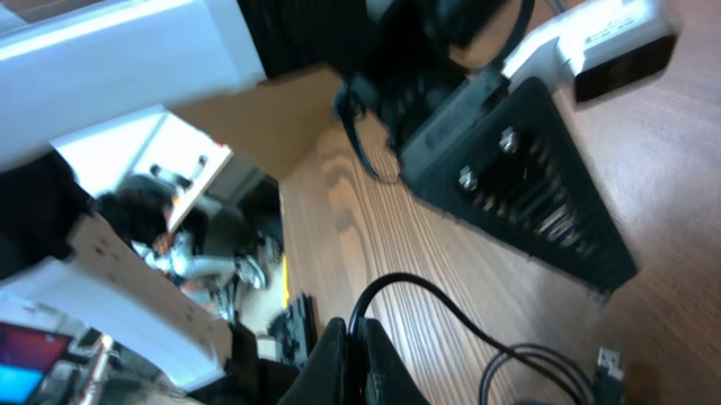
Of point x=165, y=124 and point x=69, y=261, the one farther from the camera is point x=165, y=124.
Of point x=622, y=272 and point x=258, y=286, the one farther from the camera is point x=258, y=286.
Of point x=595, y=259 and point x=655, y=156, the one farther from the camera is point x=655, y=156.
Measured point to point, point x=595, y=259 and point x=165, y=124 are 237.3 centimeters apart.
